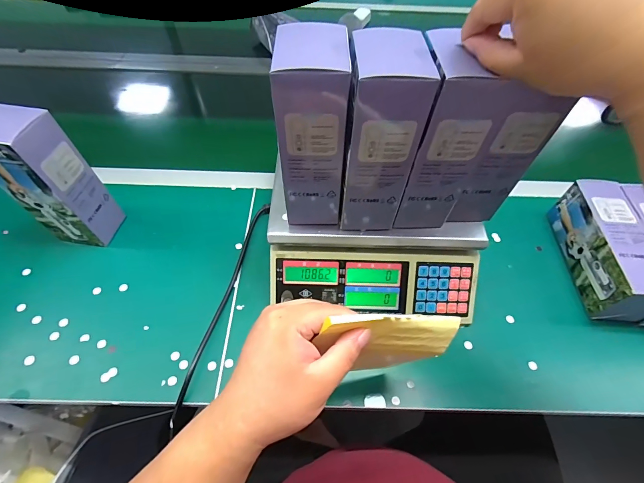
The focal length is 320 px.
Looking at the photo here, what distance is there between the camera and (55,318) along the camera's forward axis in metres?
0.430

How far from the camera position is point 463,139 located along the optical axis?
0.299m

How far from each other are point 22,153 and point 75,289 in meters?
0.191

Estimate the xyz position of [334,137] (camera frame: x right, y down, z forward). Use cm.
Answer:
(1.2, -9.7, 30.1)

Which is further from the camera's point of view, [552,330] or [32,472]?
[32,472]

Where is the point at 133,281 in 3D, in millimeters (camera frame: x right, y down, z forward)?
(-276, 58, 472)

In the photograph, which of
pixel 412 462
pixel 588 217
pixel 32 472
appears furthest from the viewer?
pixel 32 472

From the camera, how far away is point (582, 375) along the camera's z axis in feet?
1.493

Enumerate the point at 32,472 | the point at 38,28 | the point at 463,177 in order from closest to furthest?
the point at 463,177 < the point at 32,472 < the point at 38,28

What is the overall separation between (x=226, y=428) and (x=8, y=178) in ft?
1.337

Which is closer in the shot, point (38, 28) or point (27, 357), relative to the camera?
point (27, 357)

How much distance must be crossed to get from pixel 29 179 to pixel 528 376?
707mm

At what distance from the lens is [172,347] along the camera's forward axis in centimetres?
45.6

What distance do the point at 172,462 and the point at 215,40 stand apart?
53.27 inches

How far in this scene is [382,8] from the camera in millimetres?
1174

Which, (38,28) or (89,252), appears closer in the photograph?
(89,252)

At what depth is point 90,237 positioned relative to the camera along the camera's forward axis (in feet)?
1.583

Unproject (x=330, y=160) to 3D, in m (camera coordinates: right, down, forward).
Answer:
(0.009, -0.082, 0.327)

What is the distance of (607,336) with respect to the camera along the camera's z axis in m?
0.451

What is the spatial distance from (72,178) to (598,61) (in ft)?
1.783

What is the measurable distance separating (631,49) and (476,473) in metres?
0.511

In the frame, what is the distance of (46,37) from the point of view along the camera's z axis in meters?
1.104

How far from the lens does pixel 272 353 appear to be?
0.765ft
